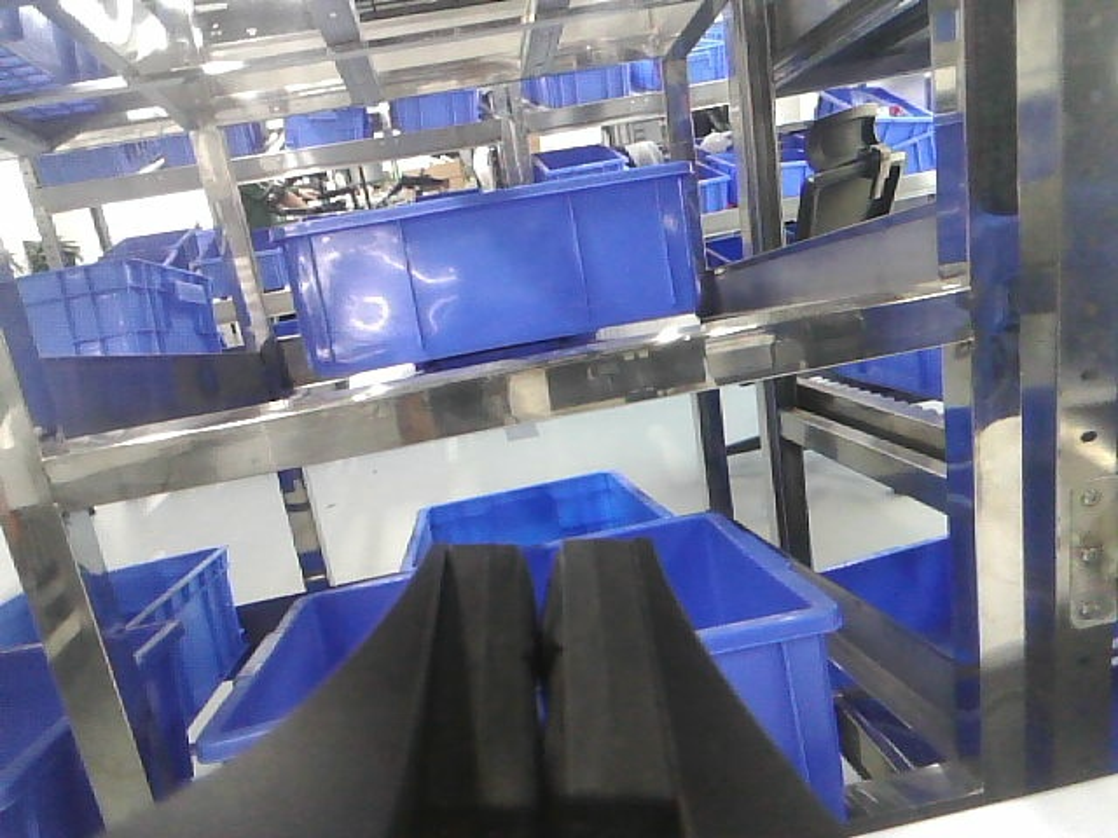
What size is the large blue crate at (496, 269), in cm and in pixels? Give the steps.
Actual span: about 43.4 cm
Edge pixels: (296, 301), (691, 239)
Span in pixels = sqrt((691 - 296)^2 + (301 - 239)^2) = 400 px
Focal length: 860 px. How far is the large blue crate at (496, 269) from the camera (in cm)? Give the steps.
Depth = focal length * actual span / span in pixels = 860 * 43.4 / 400 = 93.3 cm
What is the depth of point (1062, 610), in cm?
67.3
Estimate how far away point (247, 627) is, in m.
1.35
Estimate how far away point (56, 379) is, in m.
0.64
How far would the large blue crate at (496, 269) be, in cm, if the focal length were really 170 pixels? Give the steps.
Depth = focal length * actual span / span in pixels = 170 * 43.4 / 400 = 18.4 cm
